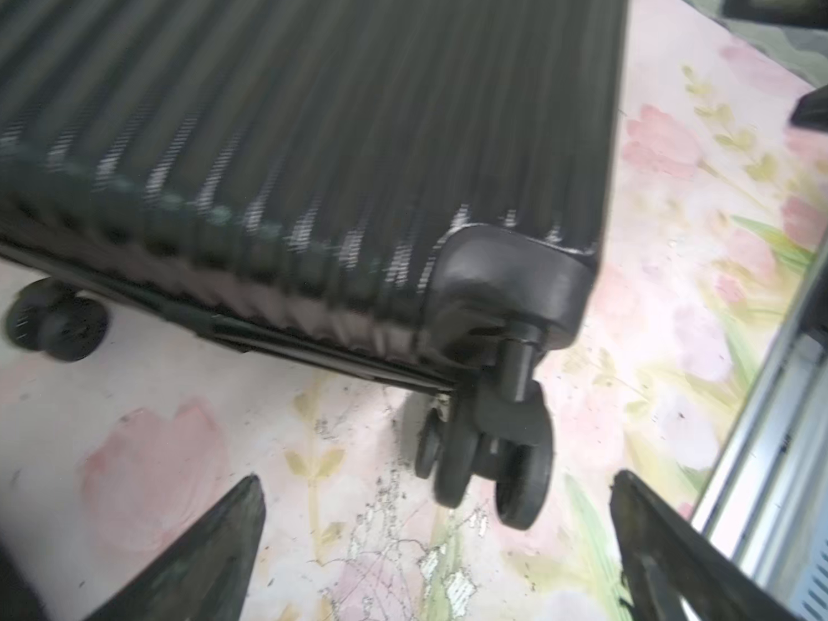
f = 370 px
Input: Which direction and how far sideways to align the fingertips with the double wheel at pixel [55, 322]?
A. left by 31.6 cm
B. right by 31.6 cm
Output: A
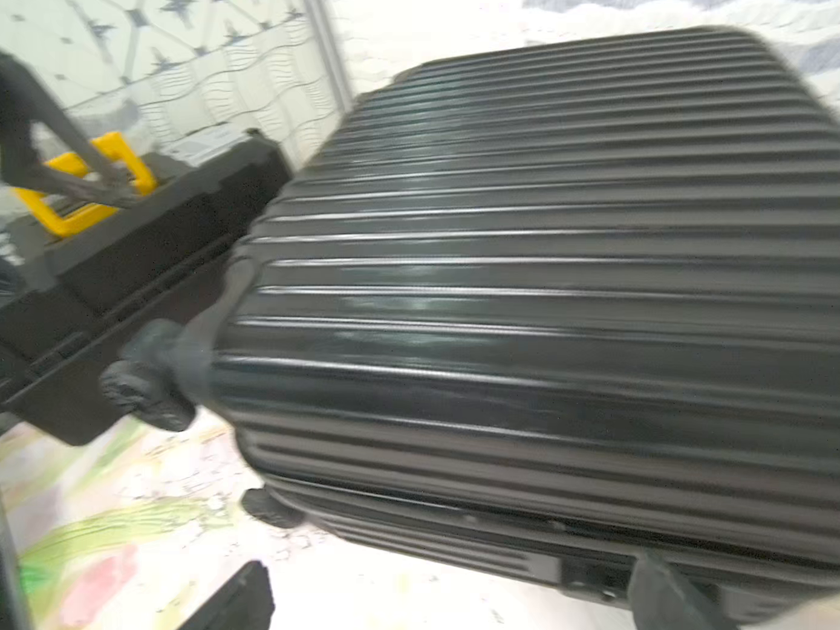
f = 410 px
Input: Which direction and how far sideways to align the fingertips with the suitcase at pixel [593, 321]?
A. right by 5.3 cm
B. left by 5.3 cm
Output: A
